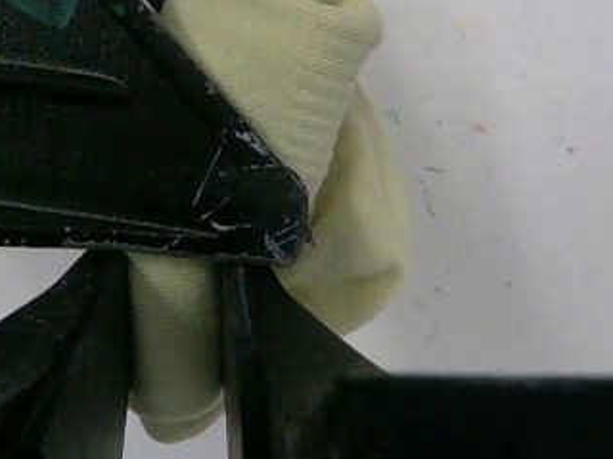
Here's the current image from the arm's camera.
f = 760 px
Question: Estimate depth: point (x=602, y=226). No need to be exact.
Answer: 361 mm

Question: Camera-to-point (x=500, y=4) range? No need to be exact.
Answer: 343 mm

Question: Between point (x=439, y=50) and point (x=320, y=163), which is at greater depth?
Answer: point (x=439, y=50)

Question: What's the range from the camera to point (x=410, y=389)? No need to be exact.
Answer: 35 mm

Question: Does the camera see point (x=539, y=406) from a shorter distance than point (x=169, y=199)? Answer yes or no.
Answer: yes

